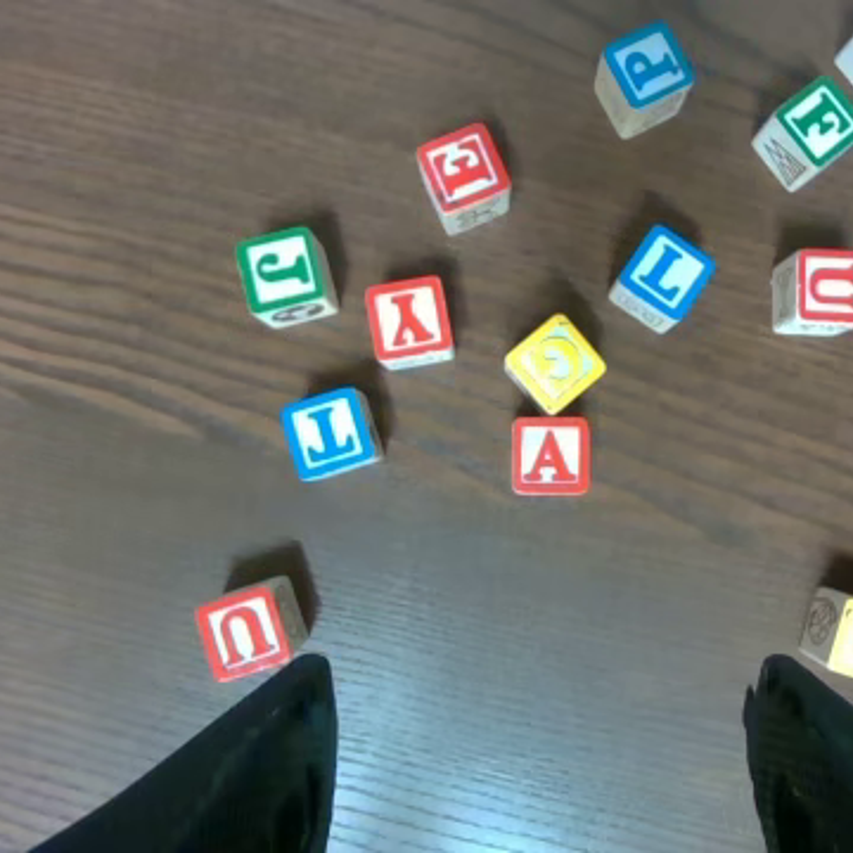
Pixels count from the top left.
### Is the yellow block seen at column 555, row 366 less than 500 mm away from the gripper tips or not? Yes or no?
Yes.

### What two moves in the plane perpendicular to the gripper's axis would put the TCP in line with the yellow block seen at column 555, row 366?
Right by 8 mm / down by 41 mm.

